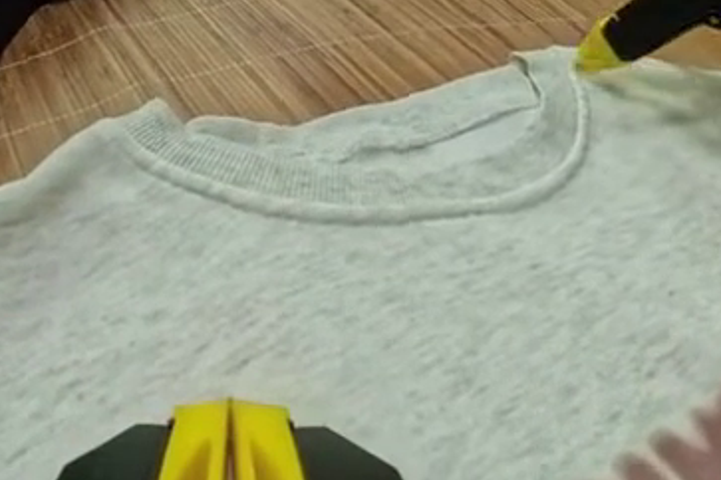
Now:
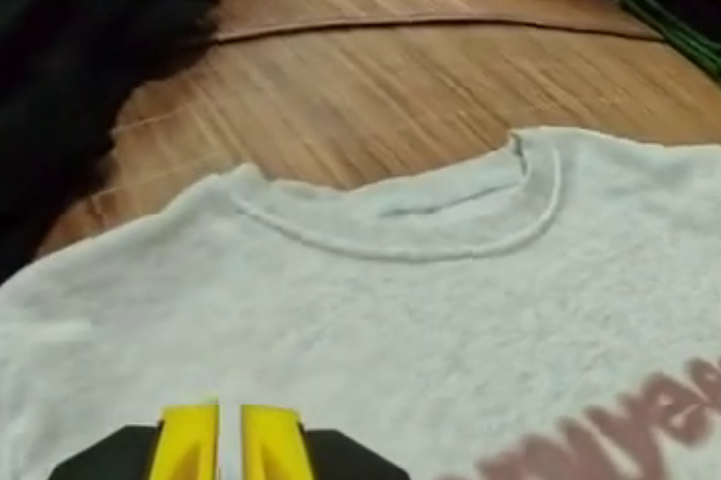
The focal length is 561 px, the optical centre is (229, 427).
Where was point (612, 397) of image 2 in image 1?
[682, 409]
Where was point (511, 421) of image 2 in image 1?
[553, 458]
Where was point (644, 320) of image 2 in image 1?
[708, 299]
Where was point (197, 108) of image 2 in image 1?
[104, 34]
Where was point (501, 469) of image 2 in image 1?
out of view
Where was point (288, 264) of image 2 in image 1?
[213, 233]
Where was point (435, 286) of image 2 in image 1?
[432, 256]
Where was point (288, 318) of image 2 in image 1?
[212, 316]
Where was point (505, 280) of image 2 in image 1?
[528, 245]
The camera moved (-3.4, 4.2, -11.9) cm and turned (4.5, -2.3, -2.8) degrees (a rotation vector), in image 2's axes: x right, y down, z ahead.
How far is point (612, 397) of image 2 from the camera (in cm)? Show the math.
Match in image 1: (682, 409)
Lens distortion: too large to triangulate
Estimated depth ≈ 32.6 cm
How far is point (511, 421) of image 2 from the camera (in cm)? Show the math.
Match in image 1: (553, 458)
Lens distortion: too large to triangulate
Estimated depth ≈ 32.1 cm
